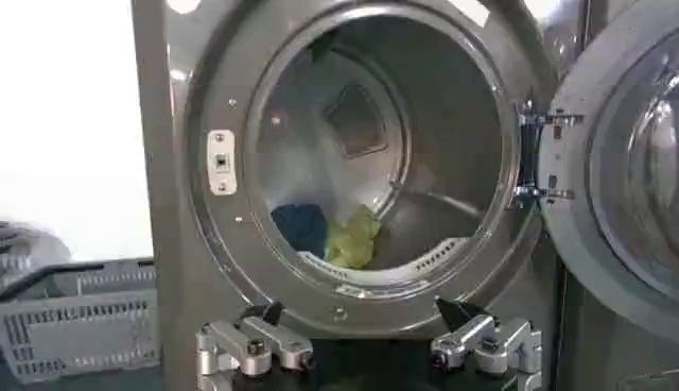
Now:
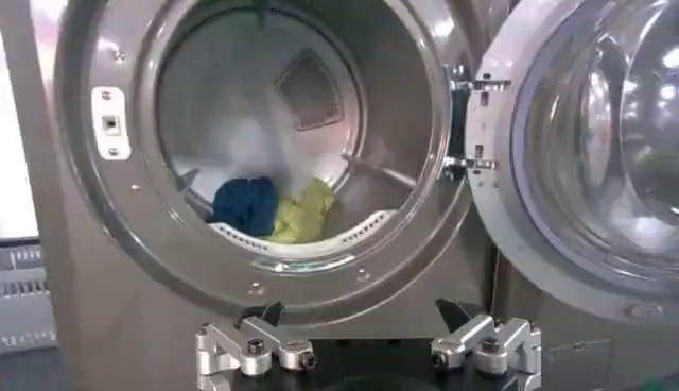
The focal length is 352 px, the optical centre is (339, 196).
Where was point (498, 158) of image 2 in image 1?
[573, 188]
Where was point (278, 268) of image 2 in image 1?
[361, 294]
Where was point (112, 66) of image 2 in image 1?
[226, 111]
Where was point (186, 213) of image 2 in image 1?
[279, 242]
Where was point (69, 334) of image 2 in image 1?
[174, 354]
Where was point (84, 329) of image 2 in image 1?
[187, 350]
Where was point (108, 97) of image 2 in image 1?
[221, 138]
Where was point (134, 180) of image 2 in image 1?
[238, 212]
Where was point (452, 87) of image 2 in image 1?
[522, 121]
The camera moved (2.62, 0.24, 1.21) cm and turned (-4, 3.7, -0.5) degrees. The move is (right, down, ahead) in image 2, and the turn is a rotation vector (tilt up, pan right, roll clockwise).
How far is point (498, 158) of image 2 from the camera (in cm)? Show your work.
In image 1: (573, 188)
Lens distortion: small
Corrected for the turn = (573, 188) rotated by (4, -3.7, 0.5) degrees = (542, 166)
Disparity in x = 542 - 498 = 44 px
Pixels from centre = 542 - 339 = 203 px
Depth = (focal length × move right - pixels from centre × move ahead) / disparity = (352 × 2.62 - 203 × 1.21) / 44 = (922.24 - 245.63) / 44 = 676.61 / 44 = 15.4 cm
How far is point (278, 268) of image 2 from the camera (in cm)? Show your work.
In image 1: (361, 294)
Lens distortion: small
Corrected for the turn = (361, 294) rotated by (4, -3.7, 0.5) degrees = (337, 268)
Disparity in x = 337 - 278 = 59 px
Pixels from centre = 337 - 339 = -2 px
Depth = (focal length × move right - pixels from centre × move ahead) / disparity = (352 × 2.62 - (-2) × 1.21) / 59 = (922.24 - (-2.42)) / 59 = 924.66 / 59 = 15.7 cm
